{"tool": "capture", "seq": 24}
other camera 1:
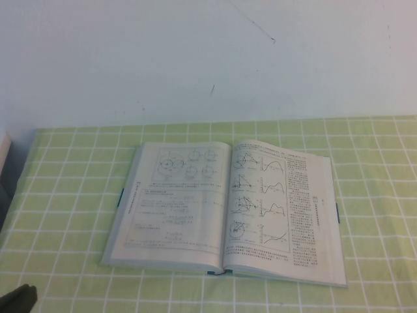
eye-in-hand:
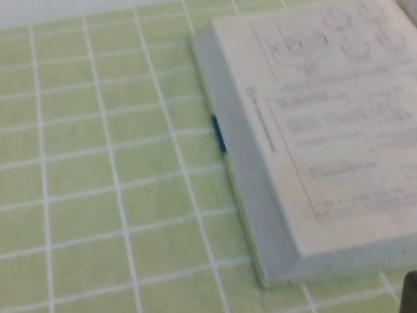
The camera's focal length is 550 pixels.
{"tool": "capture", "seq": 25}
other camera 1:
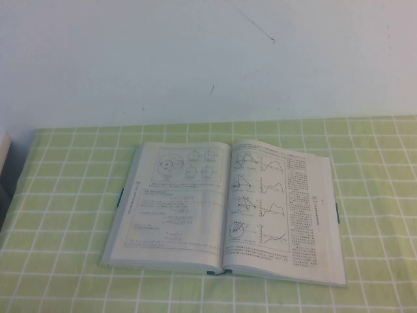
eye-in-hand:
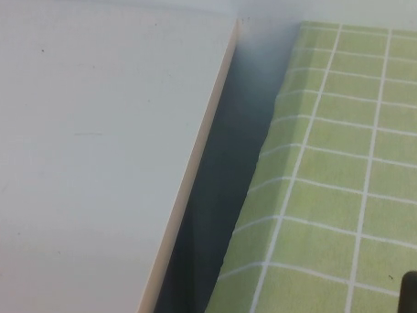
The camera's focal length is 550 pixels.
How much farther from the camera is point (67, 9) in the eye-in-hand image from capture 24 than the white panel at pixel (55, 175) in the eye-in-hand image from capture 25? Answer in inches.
4.9 inches.
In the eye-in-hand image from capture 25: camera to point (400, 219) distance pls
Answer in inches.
12.8 inches.
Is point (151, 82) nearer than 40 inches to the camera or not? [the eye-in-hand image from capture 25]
Yep.
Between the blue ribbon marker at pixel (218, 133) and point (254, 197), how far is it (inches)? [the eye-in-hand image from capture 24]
2.6 inches.
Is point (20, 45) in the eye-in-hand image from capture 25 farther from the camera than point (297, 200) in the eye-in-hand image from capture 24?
Yep.
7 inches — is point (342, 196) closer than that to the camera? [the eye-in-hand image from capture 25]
Nope.
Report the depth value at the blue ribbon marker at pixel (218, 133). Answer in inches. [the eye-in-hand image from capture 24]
15.7 inches.
